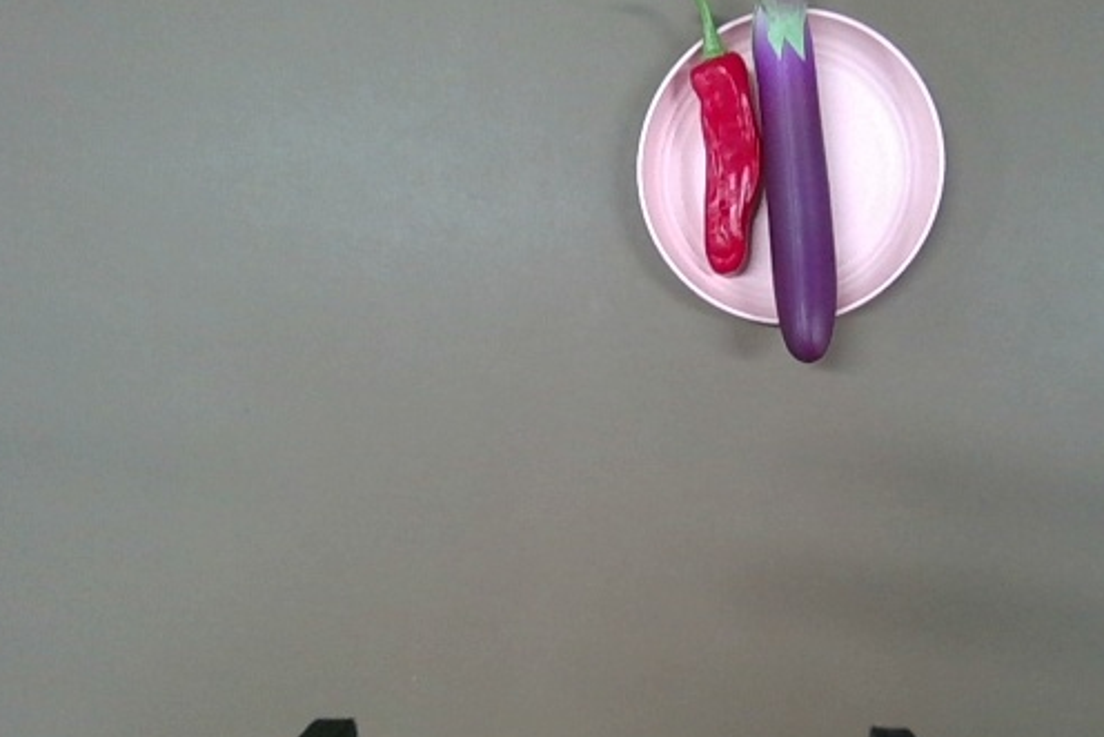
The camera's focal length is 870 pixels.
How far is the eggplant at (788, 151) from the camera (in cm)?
53.6
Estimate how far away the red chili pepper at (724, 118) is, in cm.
53.2
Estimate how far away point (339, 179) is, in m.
0.59
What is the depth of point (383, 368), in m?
0.61
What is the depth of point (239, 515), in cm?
63.5
